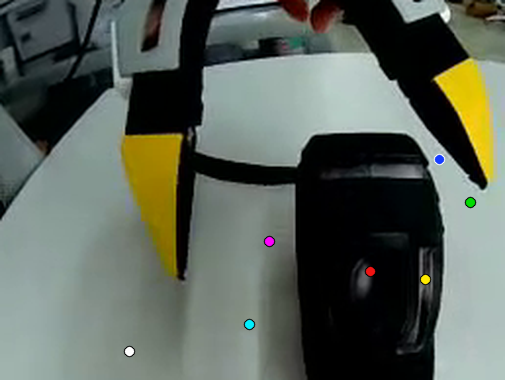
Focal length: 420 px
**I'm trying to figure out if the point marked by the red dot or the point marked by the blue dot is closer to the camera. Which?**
The point marked by the red dot is closer to the camera.

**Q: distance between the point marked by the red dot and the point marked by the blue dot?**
About 8.0 in.

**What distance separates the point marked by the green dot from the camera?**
Roughly 9.2 in from the viewpoint.

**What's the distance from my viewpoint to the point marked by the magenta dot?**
8.9 in.

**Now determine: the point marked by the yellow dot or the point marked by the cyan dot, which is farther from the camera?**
The point marked by the cyan dot is further away.

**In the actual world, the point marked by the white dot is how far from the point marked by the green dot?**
They're about 8.4 in apart.

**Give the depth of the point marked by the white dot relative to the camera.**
7.1 in from the camera.

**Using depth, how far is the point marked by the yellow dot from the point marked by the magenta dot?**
Somewhere around 5.0 in.

